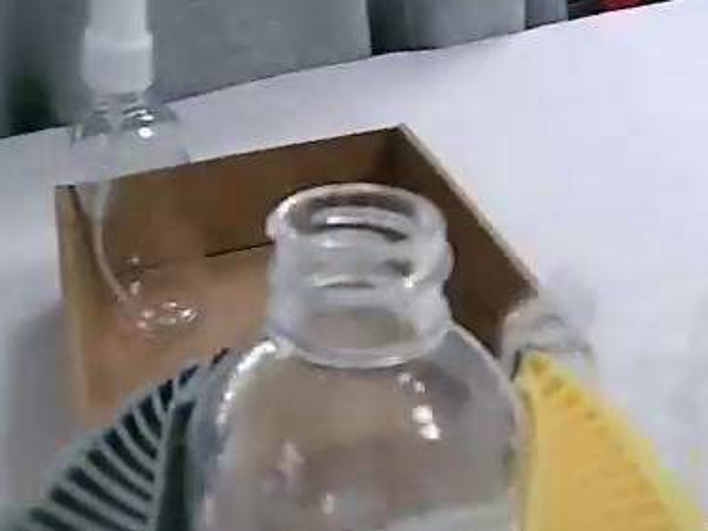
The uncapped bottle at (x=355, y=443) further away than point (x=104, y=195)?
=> no
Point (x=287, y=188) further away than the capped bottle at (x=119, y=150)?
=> yes
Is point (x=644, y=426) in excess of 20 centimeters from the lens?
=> yes
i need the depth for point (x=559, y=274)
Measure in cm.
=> 38.5 centimeters from the camera.
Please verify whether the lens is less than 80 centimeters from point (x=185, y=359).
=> yes
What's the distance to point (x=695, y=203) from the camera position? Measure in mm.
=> Approximately 423 millimeters.
